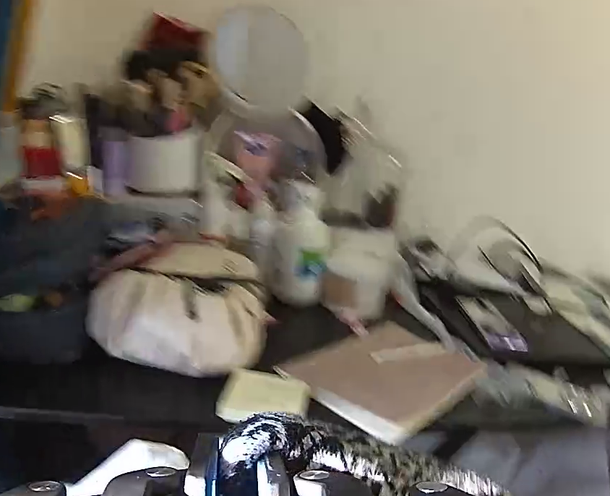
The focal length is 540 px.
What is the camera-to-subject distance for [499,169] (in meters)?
1.12

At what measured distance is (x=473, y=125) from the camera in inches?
42.67

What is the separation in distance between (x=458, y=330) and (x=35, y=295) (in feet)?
1.99

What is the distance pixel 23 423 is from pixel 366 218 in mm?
669

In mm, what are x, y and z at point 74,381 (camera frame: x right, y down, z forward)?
(-263, 150, 566)

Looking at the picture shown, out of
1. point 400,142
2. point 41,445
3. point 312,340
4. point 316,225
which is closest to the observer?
point 41,445

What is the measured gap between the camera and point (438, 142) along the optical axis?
108.3 cm

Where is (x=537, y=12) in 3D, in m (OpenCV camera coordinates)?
(0.521, -0.530, 1.037)

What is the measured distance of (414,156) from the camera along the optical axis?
1083 millimetres

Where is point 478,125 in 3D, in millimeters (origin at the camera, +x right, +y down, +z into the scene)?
(370, -265, 1087)

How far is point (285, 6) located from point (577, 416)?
841 millimetres

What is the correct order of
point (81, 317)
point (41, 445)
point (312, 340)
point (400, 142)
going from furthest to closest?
point (400, 142) > point (312, 340) > point (81, 317) > point (41, 445)

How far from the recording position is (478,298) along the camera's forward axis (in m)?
0.92

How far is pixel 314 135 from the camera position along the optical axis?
3.001 feet

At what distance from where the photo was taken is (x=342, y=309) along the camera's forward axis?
33.58 inches

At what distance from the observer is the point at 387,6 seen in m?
0.99

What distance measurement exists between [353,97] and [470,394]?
61.3 cm

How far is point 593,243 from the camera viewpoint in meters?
1.22

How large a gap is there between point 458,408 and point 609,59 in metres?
0.97

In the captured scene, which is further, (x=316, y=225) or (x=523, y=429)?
(x=316, y=225)

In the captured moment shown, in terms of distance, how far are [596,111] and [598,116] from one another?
11mm

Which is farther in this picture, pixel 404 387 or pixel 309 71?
pixel 309 71

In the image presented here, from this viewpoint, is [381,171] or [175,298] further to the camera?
[381,171]
